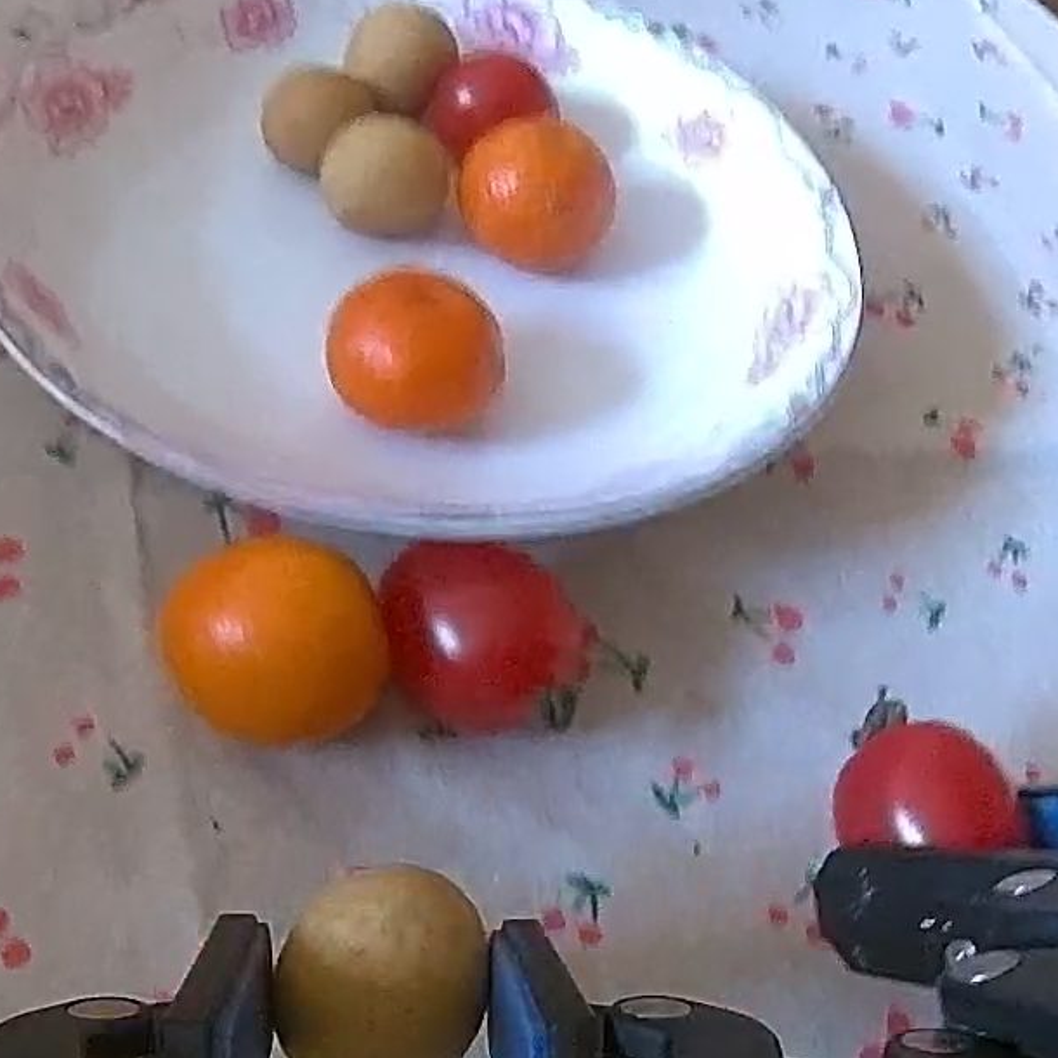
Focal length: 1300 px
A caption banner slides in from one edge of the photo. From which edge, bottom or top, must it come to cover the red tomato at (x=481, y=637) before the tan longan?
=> Top.
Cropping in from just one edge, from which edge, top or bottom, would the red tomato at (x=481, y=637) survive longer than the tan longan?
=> Bottom.
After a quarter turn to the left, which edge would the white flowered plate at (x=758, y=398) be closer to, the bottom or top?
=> Top.
